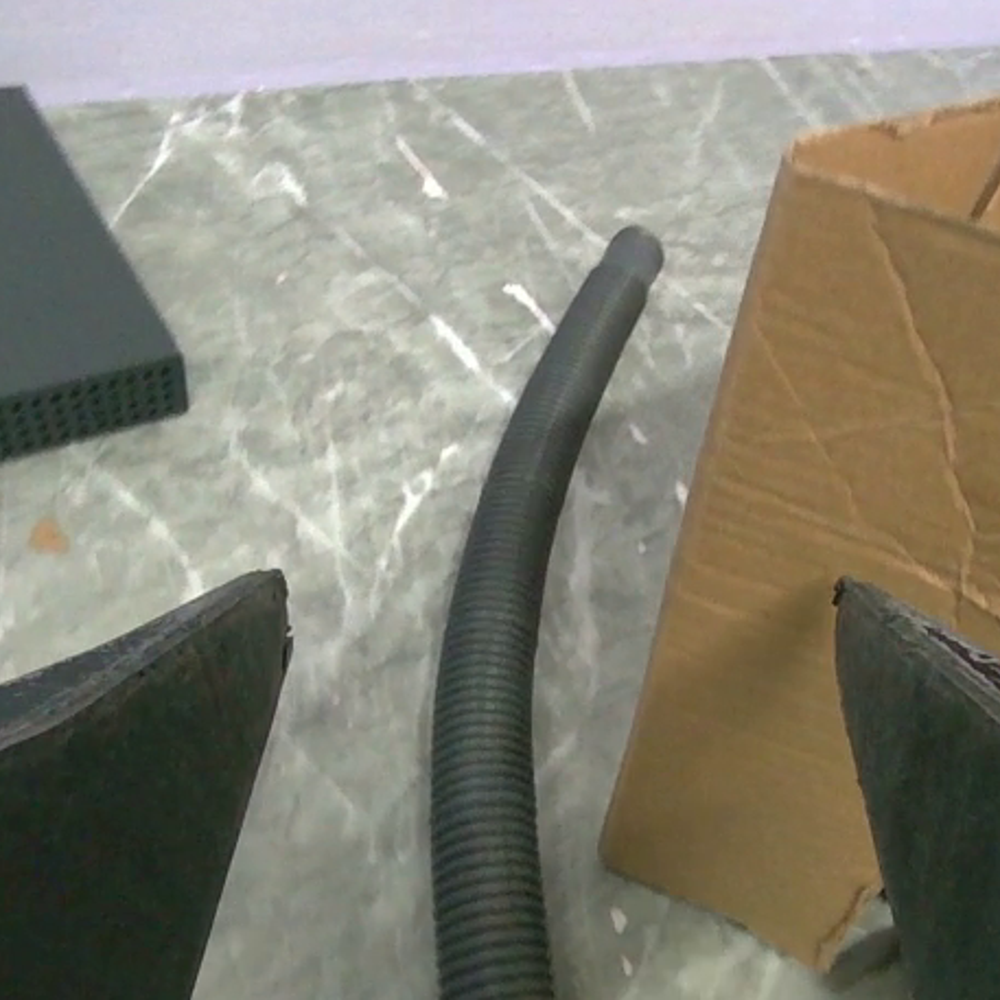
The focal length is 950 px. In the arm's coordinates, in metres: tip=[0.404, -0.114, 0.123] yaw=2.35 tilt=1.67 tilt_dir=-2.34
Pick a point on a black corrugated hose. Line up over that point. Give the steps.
Black corrugated hose: at (486, 845)
Where the gripper would land: (484, 831)
Offset right in the image ≈ 0.001 m
Offset up in the image ≈ -0.003 m
Image right, in the arm's axes = (cos(yaw), sin(yaw)) = (cos(2.35), sin(2.35)) = (-0.703, 0.711)
Image up, in the arm's axes = (-sin(yaw), cos(yaw)) = (-0.711, -0.703)
Move = offset right · image right + offset up · image up = 0.001 · (-0.703, 0.711) + (-0.003) · (-0.711, -0.703) = (0.001, 0.003) m
New position = tip + move = (0.404, -0.114) + (0.001, 0.003) = (0.405, -0.111) m
Distance to move = √(0.001² + 0.003²) = 0.003 m
Lined up to begin with (within 0.02 m)? 0.003 < 0.02, so yes
